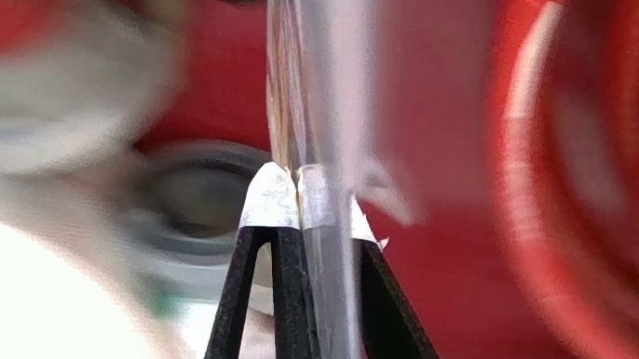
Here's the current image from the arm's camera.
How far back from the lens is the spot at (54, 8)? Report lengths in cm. 21.4
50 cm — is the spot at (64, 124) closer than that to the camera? Yes.
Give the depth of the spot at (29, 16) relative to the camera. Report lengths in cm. 21.2
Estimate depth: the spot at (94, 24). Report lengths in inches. 9.0
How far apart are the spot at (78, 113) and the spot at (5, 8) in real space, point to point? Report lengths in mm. 50
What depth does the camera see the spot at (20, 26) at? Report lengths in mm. 214
